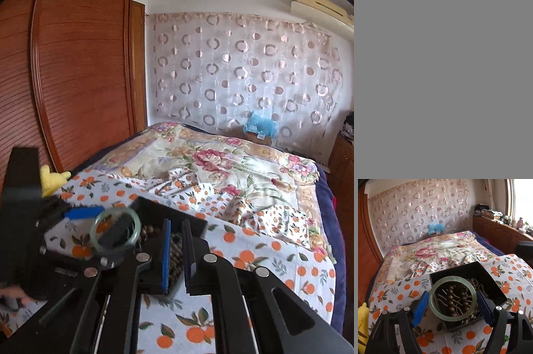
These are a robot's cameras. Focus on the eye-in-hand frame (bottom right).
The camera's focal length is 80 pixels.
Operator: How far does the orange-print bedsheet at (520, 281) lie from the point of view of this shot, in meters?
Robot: 0.194 m.
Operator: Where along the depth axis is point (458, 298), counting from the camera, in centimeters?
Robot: 17.5 cm.
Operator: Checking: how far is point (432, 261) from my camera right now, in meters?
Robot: 0.776 m.
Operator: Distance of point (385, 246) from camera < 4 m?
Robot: Yep.
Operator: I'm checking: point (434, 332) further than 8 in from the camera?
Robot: Nope.
